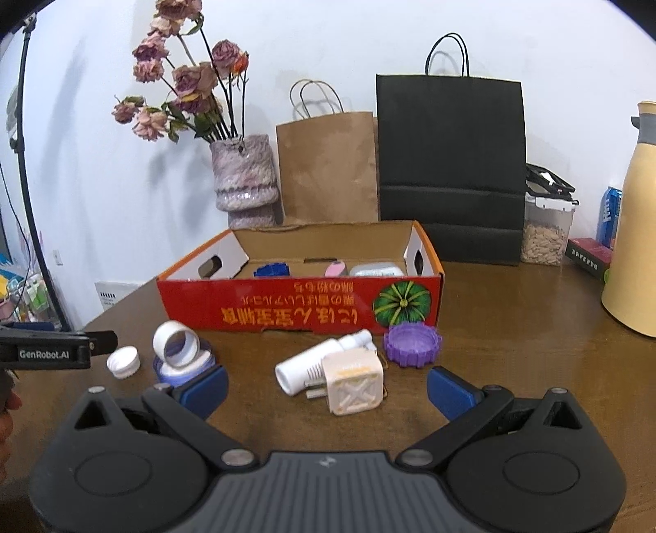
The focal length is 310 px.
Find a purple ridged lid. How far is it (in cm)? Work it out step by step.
Position in the image: (413, 343)
Opposite edges: (383, 345), (441, 345)
Span in the image = 441 - 383 = 58 px
Actual span ~ 5.4 cm
Distance from the camera = focal length * actual span / span in the image = 310 * 5.4 / 58 = 28.9 cm
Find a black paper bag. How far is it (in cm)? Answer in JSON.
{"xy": [451, 172], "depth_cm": 44.7}
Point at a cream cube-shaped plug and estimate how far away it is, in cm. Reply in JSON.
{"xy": [355, 383], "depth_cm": 21.9}
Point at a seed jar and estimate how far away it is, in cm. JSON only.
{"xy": [547, 234], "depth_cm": 43.9}
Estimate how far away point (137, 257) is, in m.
0.902
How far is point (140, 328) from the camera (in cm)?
37.6
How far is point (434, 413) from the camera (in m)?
0.222
